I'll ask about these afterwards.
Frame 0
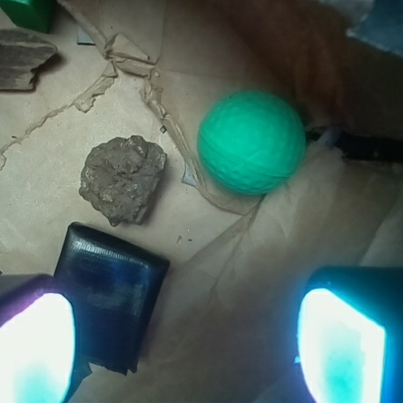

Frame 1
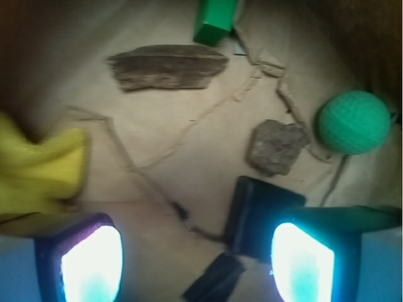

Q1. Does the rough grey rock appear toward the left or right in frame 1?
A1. Right.

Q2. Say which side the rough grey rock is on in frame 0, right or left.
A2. Left.

